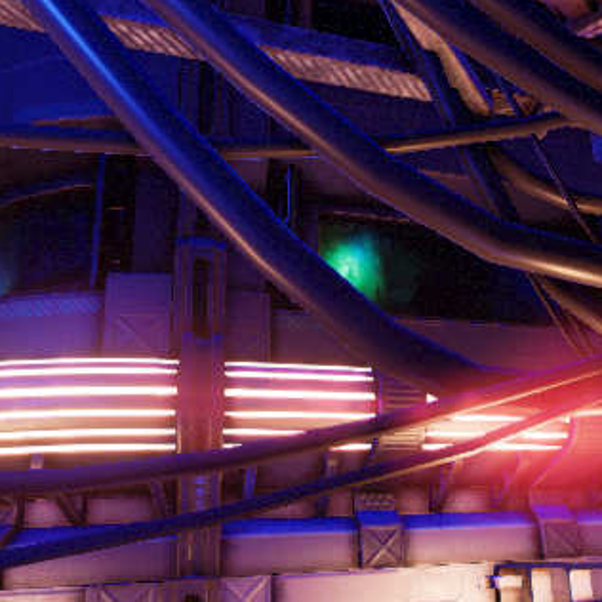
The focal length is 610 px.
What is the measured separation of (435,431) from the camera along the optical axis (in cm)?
502

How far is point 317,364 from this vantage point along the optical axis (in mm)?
5612

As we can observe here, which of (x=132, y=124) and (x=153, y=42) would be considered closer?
(x=132, y=124)

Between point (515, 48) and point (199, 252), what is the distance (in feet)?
11.4

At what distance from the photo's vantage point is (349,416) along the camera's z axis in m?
4.89

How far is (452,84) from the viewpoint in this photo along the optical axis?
12.6 feet

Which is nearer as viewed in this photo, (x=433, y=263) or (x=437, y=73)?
(x=437, y=73)

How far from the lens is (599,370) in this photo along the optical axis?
2306 mm

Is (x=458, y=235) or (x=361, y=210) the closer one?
(x=458, y=235)

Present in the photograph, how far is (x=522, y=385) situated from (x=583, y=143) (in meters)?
6.01

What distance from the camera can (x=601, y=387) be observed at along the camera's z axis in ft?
7.70

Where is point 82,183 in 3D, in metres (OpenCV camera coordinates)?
(-2.04, -1.05, 6.60)

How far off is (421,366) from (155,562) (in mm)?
3731

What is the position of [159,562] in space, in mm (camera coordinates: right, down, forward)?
(-1170, 2196, 5006)

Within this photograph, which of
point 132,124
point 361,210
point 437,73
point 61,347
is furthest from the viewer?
point 361,210

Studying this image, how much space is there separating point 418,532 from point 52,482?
4278mm

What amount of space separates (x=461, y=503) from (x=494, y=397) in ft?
13.1

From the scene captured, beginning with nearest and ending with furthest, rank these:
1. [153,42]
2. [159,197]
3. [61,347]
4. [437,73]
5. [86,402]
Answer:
[437,73]
[153,42]
[86,402]
[61,347]
[159,197]

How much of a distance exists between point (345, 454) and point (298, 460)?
16.1 inches

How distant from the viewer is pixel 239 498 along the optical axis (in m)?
5.46

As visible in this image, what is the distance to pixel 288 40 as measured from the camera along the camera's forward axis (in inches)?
158

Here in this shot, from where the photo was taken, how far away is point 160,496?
5.03m

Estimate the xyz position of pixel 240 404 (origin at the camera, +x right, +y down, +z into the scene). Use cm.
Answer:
(-45, 84, 481)
